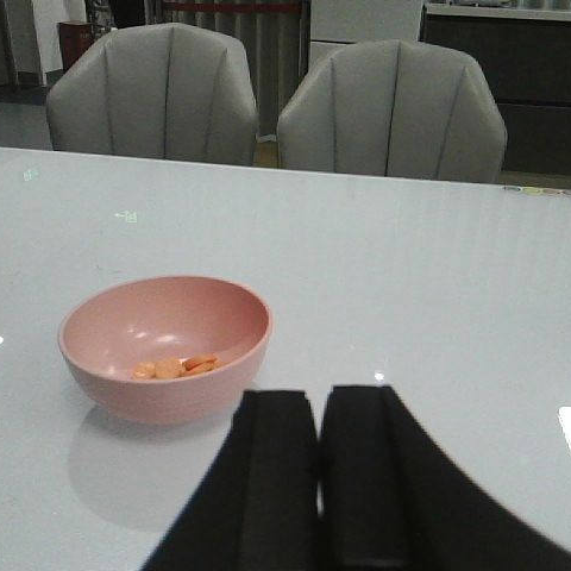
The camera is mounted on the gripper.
To fit around the bowl at (169, 315), the fingers should spread 12.0 cm.
